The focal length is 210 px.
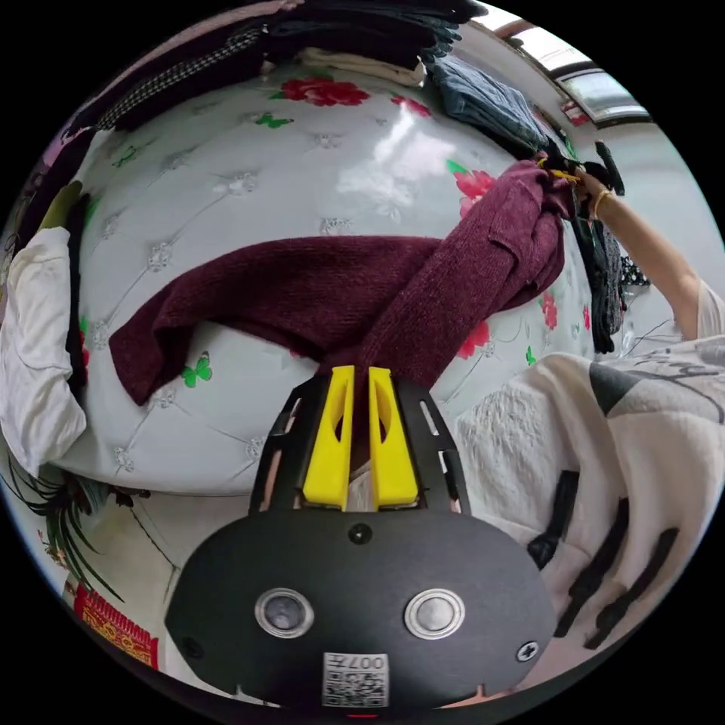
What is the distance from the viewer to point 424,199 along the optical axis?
262 millimetres

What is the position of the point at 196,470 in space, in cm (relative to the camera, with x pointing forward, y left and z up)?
(20.0, 21.4, -12.9)

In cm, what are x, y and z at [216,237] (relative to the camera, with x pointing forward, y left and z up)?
(18.9, 17.9, 15.7)

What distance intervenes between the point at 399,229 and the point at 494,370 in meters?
0.274

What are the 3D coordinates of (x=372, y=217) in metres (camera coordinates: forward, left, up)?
(0.243, -0.010, 0.202)

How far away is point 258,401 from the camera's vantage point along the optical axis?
0.221 metres

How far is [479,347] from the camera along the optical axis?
12.50 inches

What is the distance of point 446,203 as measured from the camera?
27.4 centimetres

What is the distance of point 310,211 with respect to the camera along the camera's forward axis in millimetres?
219

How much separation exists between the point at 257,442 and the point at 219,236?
0.251m

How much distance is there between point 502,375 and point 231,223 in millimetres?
474

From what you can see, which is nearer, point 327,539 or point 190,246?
point 327,539

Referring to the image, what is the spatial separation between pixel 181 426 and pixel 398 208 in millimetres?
404

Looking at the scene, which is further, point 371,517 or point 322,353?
point 322,353

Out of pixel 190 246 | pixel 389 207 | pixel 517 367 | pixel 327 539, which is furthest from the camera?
pixel 517 367

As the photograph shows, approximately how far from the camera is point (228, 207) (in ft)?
0.610

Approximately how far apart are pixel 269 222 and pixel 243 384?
0.642ft

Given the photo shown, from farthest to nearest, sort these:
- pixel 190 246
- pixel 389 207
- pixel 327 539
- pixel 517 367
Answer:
pixel 517 367, pixel 389 207, pixel 190 246, pixel 327 539

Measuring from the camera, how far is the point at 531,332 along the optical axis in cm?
36.1

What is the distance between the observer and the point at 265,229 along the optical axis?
20.6cm

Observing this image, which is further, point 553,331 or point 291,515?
point 553,331

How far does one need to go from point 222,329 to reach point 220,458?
0.502 feet

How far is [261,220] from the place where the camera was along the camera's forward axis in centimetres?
20.3
